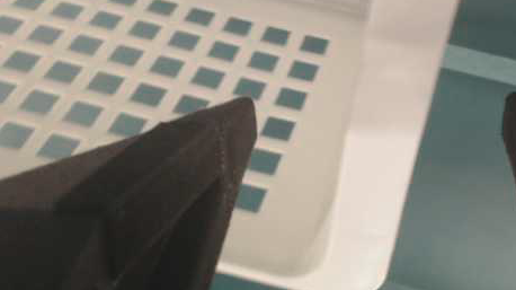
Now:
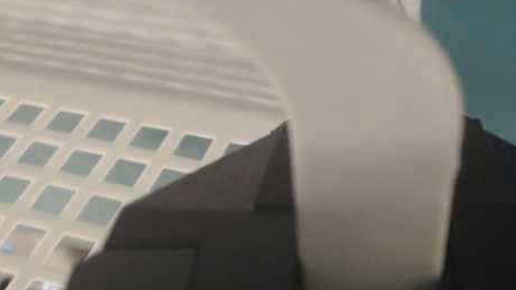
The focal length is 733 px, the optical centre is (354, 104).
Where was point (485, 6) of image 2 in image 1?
hidden
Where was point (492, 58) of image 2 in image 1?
hidden
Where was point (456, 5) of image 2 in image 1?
hidden
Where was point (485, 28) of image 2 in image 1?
hidden
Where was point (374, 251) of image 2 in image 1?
out of view
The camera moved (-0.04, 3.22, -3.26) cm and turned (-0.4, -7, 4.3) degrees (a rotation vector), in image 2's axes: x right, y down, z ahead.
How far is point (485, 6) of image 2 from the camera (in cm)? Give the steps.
In image 1: hidden, so can't triangulate
Depth ~ 33.9 cm
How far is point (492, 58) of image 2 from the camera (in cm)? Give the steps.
In image 1: hidden, so can't triangulate
Depth ~ 35.6 cm
